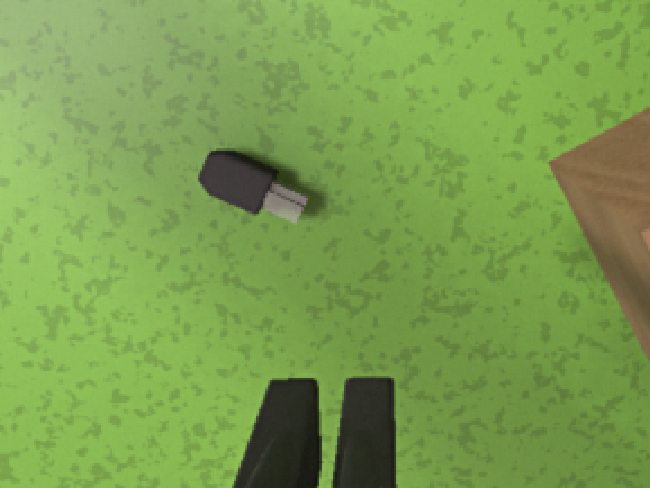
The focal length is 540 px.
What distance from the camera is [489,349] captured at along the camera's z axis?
0.777 feet

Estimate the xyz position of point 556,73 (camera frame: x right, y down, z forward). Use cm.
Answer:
(9.0, -6.6, 19.0)

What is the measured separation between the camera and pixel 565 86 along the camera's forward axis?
0.629 ft

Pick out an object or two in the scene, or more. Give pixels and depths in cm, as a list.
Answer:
- plug [250,185]: 20.8 cm

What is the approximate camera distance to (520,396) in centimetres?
24.4

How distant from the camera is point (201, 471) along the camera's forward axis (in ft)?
0.903

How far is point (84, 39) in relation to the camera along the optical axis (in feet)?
0.682

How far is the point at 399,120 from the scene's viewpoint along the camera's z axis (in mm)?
205

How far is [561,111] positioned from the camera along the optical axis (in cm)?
19.5

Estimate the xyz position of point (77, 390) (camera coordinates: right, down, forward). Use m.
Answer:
(-0.105, 0.062, 0.265)

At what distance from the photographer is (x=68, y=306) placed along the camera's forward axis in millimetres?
250
